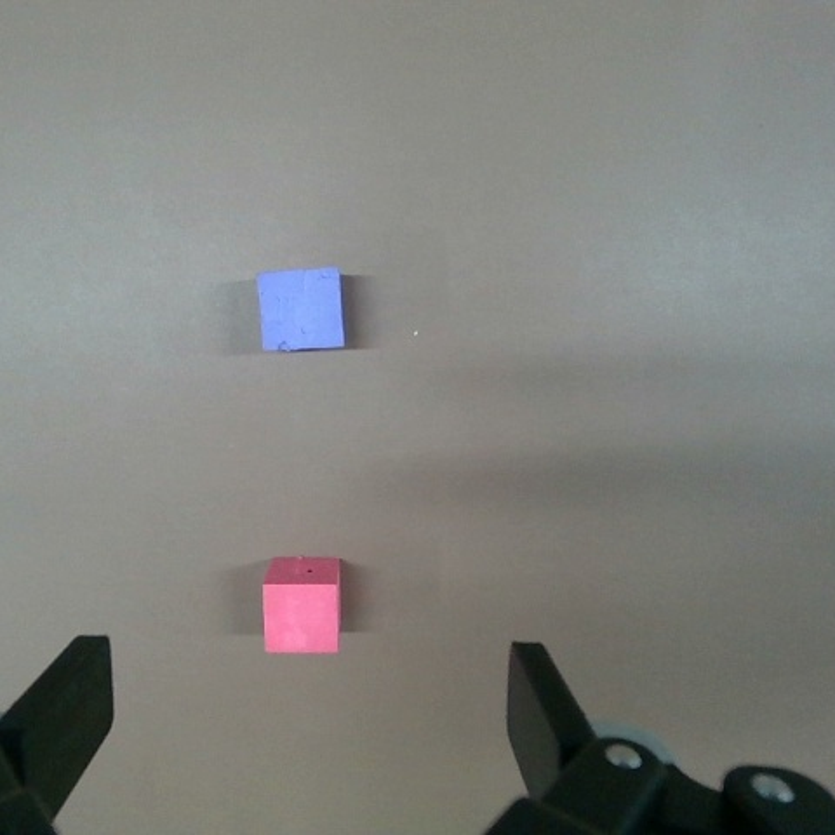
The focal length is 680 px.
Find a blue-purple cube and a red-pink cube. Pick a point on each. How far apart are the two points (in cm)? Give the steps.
Blue-purple cube: at (300, 300), depth: about 50.4 cm
Red-pink cube: at (300, 583), depth: about 54.3 cm
Difference across the image: about 22.1 cm
Depth difference = 54.3 - 50.4 = 3.9 cm
Distance = sqrt(difference across the image^2 + depth difference^2) = sqrt(22.1^2 + 3.9^2) = 22.4 cm
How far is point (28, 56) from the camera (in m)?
0.533
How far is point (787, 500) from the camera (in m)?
0.583
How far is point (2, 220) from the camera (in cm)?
55.1
